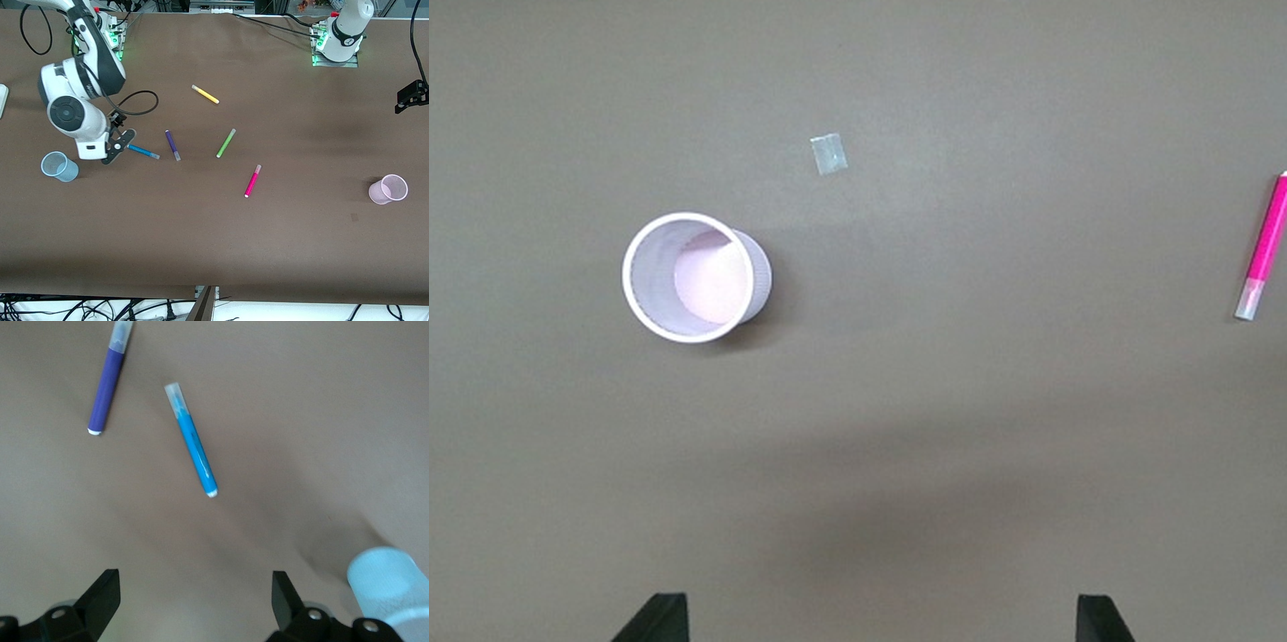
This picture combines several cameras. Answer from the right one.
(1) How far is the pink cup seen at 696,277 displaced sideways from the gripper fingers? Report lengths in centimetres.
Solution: Best guess: 17.9 cm left.
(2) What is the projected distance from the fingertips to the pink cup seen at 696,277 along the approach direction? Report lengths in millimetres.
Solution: Still 382 mm.
